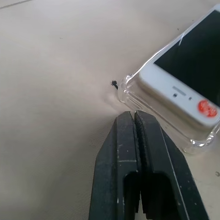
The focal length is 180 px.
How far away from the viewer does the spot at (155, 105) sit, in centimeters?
approximately 10.7 cm
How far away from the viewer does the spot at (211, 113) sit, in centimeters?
approximately 9.6 cm
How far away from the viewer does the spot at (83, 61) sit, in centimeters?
approximately 12.6 cm
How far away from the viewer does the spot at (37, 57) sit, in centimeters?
approximately 12.4 cm
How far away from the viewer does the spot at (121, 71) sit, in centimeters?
approximately 12.3 cm
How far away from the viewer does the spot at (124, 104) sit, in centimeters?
approximately 11.0 cm
